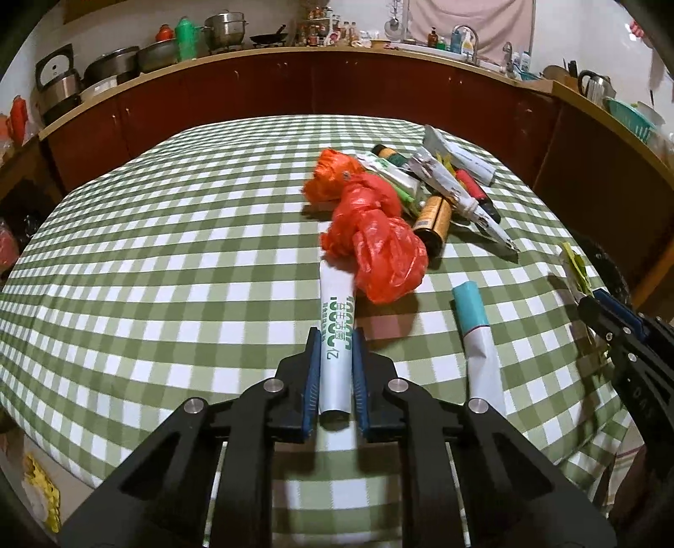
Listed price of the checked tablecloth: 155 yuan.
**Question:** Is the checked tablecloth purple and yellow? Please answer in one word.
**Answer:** No

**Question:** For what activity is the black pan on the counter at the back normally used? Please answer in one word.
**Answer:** Cooking

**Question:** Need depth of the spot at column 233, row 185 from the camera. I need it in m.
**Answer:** 0.235 m

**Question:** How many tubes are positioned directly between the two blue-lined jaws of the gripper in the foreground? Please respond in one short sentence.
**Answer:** There is one tube between the jaws.

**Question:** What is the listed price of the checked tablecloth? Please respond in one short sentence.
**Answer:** The listed price of the checked tablecloth is 155 yuan.

